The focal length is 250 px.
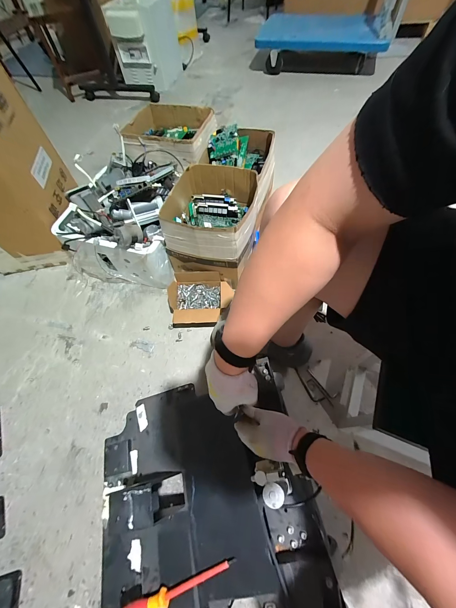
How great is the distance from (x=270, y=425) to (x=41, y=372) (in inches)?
30.06

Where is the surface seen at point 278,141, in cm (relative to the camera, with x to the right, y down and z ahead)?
(25.9, -82.6, 124.8)

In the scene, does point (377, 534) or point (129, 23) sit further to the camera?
point (129, 23)

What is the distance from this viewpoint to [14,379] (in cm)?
78.4

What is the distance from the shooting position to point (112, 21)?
1.301m

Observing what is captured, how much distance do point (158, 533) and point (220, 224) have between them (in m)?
0.796

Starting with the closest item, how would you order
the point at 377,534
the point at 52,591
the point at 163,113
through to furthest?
1. the point at 377,534
2. the point at 52,591
3. the point at 163,113

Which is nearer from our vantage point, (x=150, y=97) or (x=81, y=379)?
(x=81, y=379)

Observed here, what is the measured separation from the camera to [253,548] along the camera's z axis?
18.05 inches

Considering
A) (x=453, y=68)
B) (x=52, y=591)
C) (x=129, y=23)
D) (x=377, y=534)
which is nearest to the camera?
(x=453, y=68)

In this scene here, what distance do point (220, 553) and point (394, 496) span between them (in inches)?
15.35

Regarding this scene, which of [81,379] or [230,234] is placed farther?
[81,379]

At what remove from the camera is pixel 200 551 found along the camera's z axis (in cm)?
47.9

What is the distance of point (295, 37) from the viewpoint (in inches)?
56.84

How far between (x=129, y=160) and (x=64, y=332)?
0.670m

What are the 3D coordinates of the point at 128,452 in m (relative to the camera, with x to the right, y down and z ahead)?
(-0.260, 0.390, 0.644)

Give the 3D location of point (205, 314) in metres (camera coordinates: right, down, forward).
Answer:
(-0.073, 0.036, 0.807)

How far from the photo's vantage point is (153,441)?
1.952 feet

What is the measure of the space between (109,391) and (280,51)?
206.9 cm

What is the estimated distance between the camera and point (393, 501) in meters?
0.257

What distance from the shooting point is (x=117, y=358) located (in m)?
0.801

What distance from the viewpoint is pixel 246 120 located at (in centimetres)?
143.5

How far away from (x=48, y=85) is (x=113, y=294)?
1.804 meters
